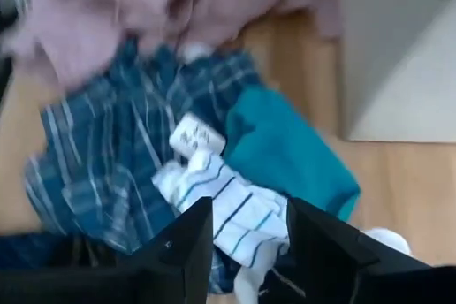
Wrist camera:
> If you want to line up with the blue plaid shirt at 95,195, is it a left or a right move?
left
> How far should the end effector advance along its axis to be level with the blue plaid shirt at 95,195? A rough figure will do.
approx. 0.14 m
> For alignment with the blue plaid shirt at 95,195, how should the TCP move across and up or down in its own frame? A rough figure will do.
left by 0.14 m, then down by 0.07 m
